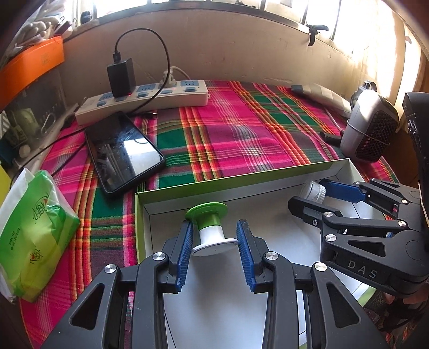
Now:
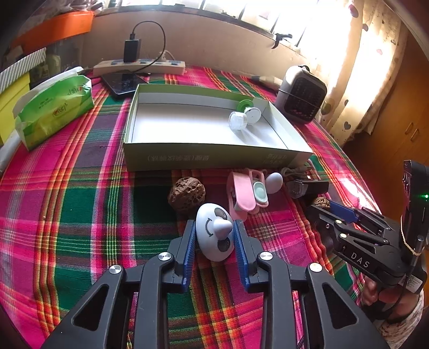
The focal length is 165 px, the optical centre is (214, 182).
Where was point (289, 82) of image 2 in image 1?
[365, 118]
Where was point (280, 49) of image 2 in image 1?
[316, 46]
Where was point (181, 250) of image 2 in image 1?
on the gripper
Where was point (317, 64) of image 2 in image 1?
[361, 64]
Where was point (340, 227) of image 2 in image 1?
moved
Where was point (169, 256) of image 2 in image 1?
on the gripper
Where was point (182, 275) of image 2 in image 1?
on the gripper
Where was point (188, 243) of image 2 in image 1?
on the gripper
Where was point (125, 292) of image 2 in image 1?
on the gripper
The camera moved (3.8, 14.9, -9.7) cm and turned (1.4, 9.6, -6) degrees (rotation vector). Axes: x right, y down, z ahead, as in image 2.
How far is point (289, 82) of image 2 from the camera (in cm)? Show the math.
Match in image 1: (365, 118)
Lens distortion: too large to triangulate
Estimated depth ≈ 28.6 cm
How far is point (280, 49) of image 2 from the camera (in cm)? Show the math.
Match in image 1: (316, 46)
Lens distortion: too large to triangulate
Estimated depth ≈ 46.0 cm
